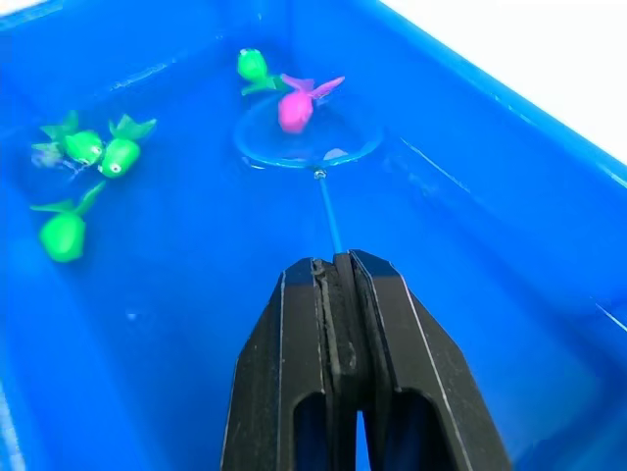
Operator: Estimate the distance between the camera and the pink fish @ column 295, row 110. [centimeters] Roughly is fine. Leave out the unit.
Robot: 19
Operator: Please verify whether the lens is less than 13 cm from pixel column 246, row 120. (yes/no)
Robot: no
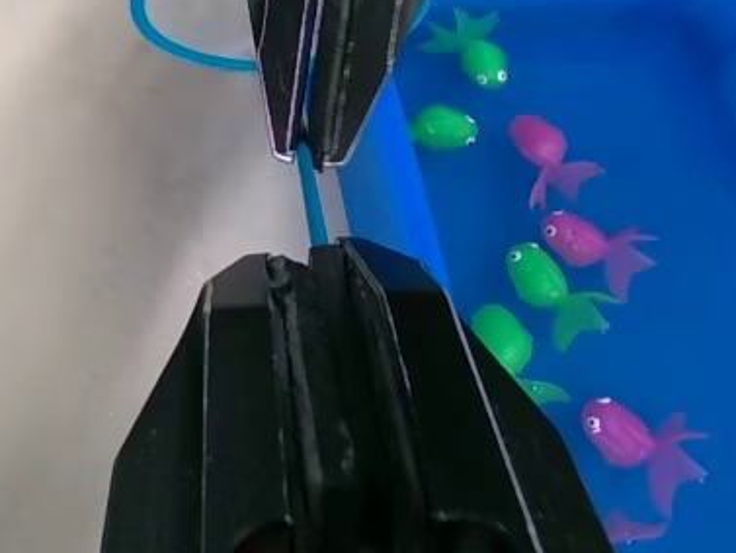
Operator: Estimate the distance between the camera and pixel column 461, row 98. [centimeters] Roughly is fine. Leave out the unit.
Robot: 29
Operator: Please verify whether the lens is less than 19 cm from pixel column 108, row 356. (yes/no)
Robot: no
